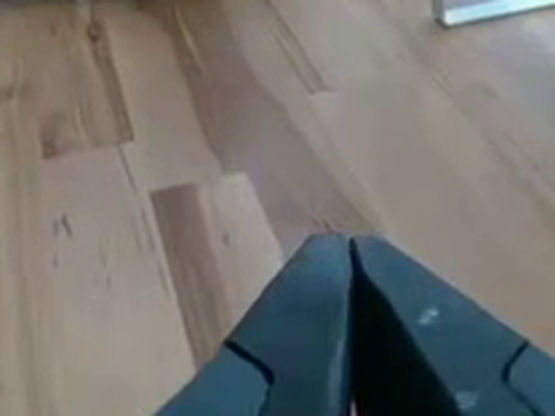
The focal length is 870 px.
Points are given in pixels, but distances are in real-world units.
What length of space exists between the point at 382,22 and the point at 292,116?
0.336 feet

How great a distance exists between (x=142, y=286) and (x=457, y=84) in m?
0.196

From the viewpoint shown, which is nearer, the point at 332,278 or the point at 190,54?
the point at 332,278

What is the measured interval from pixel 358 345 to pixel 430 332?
1.3cm

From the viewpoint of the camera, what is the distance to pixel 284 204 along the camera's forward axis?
1.221 ft

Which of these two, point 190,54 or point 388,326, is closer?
point 388,326

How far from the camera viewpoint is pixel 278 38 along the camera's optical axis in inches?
18.80

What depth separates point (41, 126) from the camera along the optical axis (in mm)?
426

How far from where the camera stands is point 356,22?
1.594 feet

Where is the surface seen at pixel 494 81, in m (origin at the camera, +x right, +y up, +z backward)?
(0.110, 0.064, -0.433)

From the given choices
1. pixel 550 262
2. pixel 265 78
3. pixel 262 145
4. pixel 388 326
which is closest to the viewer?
pixel 388 326

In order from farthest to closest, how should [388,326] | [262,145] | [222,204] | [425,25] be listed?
[425,25] → [262,145] → [222,204] → [388,326]

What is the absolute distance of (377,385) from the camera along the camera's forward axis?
0.291 feet

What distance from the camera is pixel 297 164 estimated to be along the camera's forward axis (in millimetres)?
393

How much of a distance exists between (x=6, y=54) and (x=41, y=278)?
186 millimetres

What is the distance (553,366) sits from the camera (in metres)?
0.072

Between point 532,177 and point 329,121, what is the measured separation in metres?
0.098

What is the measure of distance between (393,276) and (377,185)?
0.288 metres

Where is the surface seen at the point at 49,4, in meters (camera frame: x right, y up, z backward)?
(-0.141, 0.127, -0.527)

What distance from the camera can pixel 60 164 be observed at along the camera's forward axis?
15.83 inches

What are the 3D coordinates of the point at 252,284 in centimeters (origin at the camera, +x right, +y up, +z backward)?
(-1.0, -2.8, -33.8)

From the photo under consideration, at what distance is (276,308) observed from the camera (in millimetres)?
84

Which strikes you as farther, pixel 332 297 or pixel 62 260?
pixel 62 260
